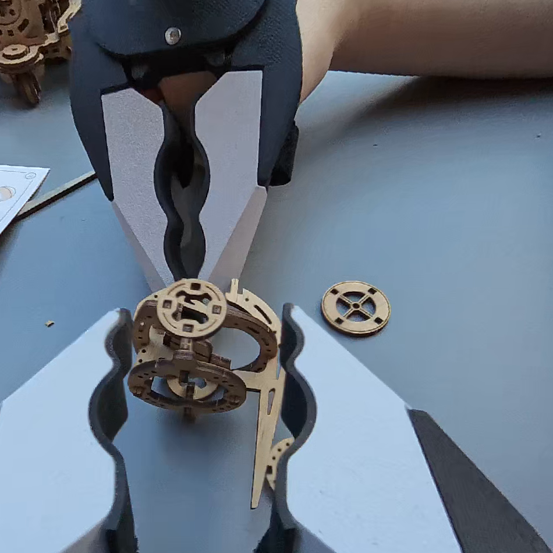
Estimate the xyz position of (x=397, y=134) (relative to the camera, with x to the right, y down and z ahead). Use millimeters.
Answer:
(67, -79, 312)

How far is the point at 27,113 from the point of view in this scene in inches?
12.46

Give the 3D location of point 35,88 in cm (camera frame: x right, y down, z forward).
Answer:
(-16.5, -12.2, 31.8)

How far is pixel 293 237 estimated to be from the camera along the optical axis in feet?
0.813

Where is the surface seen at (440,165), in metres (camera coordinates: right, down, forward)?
(0.087, -0.057, 0.293)

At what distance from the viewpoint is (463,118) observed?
0.325 metres

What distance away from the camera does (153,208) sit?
18.4 cm

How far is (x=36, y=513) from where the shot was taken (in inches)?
2.47

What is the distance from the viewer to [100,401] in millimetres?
89

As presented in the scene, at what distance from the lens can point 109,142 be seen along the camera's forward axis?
0.617 feet

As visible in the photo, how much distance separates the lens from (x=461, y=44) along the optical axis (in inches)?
12.28

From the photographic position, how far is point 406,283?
0.757ft
